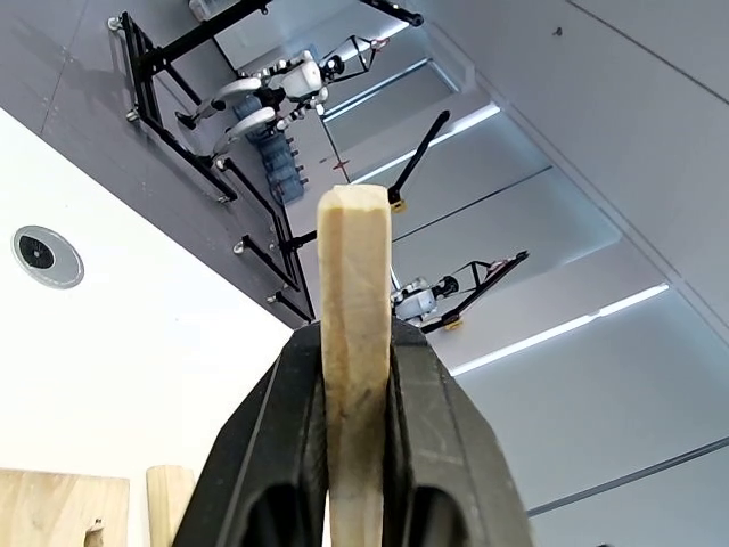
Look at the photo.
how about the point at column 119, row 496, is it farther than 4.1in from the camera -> Yes
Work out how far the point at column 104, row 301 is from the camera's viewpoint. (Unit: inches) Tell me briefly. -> The camera is separated from the point at column 104, row 301 by 13.0in.
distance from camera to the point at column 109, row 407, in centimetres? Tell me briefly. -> The point at column 109, row 407 appears at a camera distance of 29.0cm.
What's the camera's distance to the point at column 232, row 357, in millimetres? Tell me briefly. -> Along the camera's viewing axis, the point at column 232, row 357 is 498mm out.
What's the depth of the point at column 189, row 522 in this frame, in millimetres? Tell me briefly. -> Relative to the camera, the point at column 189, row 522 sits at a depth of 49mm.
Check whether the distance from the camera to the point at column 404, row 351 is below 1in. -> No
